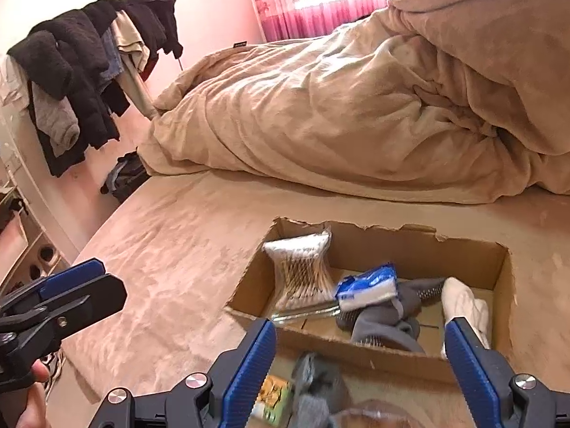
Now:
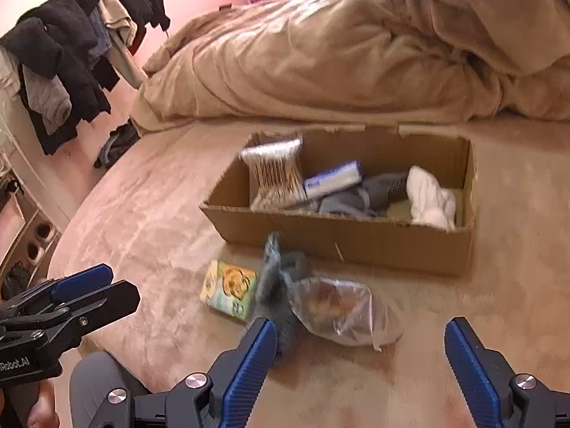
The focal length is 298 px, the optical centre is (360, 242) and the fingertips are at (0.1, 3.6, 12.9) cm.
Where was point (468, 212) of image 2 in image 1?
[504, 330]
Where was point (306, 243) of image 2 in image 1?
[339, 356]
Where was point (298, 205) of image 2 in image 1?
[326, 304]
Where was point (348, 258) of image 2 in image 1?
[380, 368]
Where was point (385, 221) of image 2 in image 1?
[425, 353]
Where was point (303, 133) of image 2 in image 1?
[331, 225]
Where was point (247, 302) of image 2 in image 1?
[279, 411]
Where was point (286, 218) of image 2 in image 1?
[323, 341]
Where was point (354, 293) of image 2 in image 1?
[395, 426]
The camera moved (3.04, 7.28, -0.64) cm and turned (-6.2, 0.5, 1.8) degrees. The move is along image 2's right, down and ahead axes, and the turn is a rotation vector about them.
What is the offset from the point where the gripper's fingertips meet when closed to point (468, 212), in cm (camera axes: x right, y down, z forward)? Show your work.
In image 1: (504, 330)
Lens distortion: too large to triangulate
Depth ≈ 22.7 cm
Right of the camera ≈ 8.7 cm
Down from the camera ≈ -2.4 cm
From the fingertips = (right, down, depth) - fingertips = (8.7, -2.4, 22.7) - (0.1, 3.6, 12.9) = (8.6, -6.0, 9.8) cm
If I closed now, would that point be between the fingertips? no
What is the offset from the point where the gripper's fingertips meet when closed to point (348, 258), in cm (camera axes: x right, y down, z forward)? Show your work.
In image 1: (380, 368)
Lens distortion: too large to triangulate
Depth ≈ 27.2 cm
Right of the camera = (x - centre x) × depth / focal length = (348 - 360) × 27.2 / 298 = -1.1 cm
Down from the camera = (y - centre y) × depth / focal length = (258 - 242) × 27.2 / 298 = 1.5 cm
From the fingertips = (right, down, depth) - fingertips = (-1.1, 1.5, 27.2) - (0.1, 3.6, 12.9) = (-1.2, -2.1, 14.3) cm
If I closed now, would that point be between the fingertips? no
